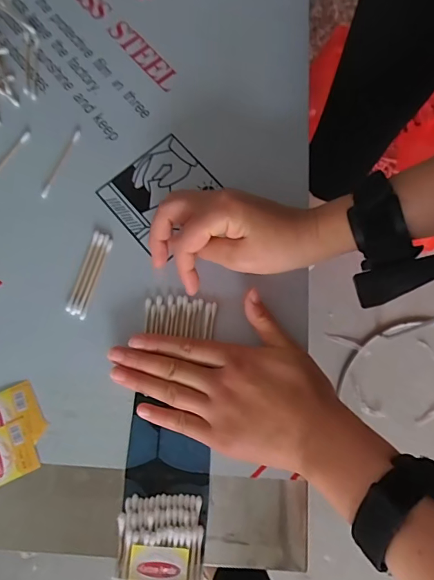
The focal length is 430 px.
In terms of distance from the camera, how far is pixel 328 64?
726 mm

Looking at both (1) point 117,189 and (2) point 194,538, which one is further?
(1) point 117,189

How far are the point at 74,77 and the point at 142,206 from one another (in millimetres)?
155

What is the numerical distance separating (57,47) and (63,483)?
39.9cm

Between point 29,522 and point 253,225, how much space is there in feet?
0.870

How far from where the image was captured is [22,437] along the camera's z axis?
321 millimetres

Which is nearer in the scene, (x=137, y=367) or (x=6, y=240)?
(x=137, y=367)

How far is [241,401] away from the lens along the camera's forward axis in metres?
0.301

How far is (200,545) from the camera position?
0.973 feet

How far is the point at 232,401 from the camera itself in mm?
303

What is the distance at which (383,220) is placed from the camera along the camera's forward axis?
29.4cm

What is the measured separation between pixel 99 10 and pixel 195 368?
0.376m

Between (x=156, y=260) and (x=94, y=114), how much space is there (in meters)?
0.167

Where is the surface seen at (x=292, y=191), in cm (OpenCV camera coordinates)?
(7.7, -10.0, 43.1)

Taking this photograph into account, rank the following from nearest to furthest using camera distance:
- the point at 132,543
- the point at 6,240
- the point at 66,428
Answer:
the point at 132,543 → the point at 66,428 → the point at 6,240

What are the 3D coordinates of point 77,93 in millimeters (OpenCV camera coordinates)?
(-133, -187, 406)

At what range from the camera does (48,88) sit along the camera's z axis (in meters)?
0.408

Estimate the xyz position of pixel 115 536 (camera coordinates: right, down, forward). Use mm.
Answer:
(-72, 175, 302)

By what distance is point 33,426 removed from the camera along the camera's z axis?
0.323 metres

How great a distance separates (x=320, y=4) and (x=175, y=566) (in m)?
0.967

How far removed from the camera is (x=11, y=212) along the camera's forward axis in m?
0.371

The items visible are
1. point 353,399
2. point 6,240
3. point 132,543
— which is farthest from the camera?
point 353,399

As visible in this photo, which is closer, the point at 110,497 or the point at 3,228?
the point at 110,497
